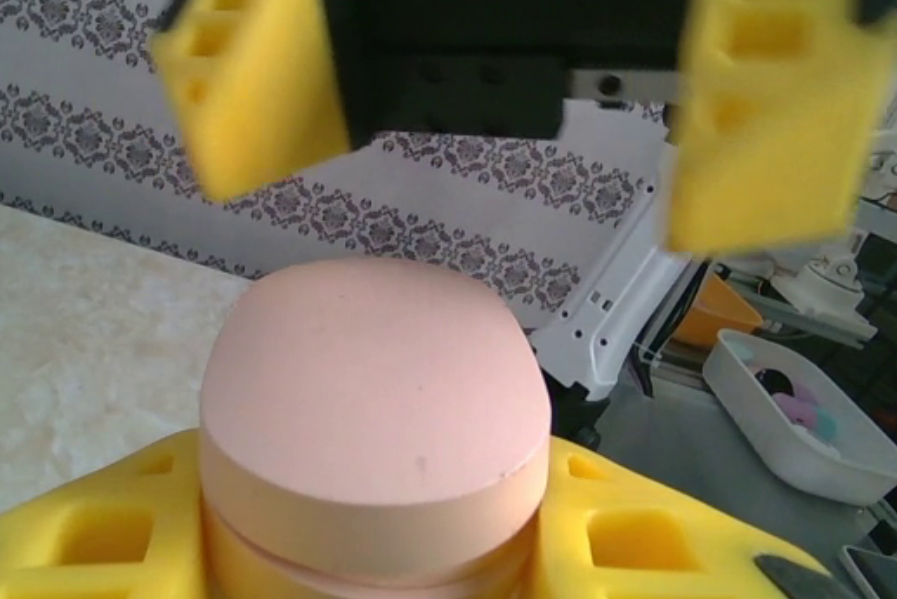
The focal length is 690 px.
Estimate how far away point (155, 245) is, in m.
0.834
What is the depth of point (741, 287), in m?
1.312
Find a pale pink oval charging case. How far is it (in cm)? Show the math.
Position in the image: (375, 407)
Endpoints: (199, 451), (546, 445)
Size in the image = √((546 − 199)² + (451 − 445)²) = 347 px
True size ≈ 3.6 cm
Distance = focal length × true size ÷ size in the image = 690 × 3.6 ÷ 347 = 7.2 cm
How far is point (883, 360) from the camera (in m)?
2.350
